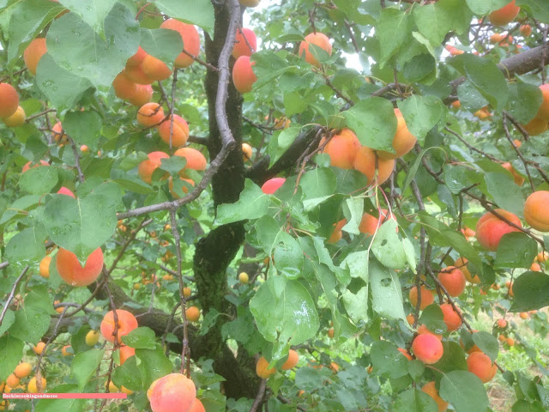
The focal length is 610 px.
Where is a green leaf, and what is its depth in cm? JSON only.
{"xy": [80, 222], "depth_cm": 52.5}
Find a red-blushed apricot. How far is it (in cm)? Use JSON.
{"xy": [400, 139], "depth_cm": 57.8}
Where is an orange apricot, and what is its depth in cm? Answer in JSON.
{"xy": [495, 228], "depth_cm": 69.8}
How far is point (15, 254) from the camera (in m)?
0.578
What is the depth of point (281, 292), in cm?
46.2
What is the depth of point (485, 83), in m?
0.575
